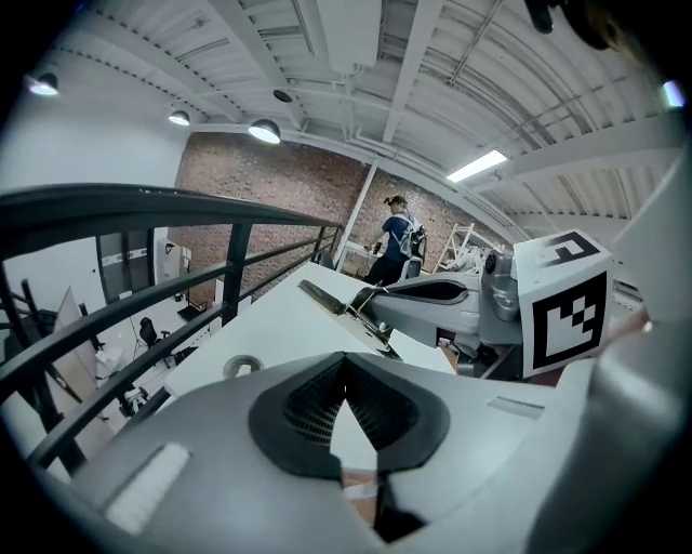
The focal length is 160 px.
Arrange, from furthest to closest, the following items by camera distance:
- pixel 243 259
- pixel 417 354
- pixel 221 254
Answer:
pixel 221 254
pixel 243 259
pixel 417 354

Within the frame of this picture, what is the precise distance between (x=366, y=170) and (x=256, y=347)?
3.641m

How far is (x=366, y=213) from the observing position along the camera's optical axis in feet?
10.631

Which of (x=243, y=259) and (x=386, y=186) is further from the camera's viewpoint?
(x=386, y=186)

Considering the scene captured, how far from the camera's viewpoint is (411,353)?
1.426 ft

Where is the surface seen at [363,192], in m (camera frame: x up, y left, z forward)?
(1.607, -0.369, 3.035)

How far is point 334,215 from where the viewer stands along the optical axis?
3360mm

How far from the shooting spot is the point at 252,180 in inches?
126.78

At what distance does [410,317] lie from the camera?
129 mm

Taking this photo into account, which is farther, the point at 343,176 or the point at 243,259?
the point at 343,176

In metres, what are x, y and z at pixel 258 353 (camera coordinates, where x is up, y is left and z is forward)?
(-0.146, 0.157, 0.258)

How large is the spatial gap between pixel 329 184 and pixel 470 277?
3.602 metres

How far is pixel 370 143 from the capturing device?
2.525 metres

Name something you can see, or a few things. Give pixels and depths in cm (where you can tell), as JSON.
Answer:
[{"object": "person", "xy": [399, 233]}, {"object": "brick wall", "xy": [271, 185], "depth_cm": 324.4}]

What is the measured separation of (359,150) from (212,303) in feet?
18.180

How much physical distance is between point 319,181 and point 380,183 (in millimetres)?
1271

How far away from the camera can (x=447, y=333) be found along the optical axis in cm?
11.0

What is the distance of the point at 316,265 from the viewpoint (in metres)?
0.874
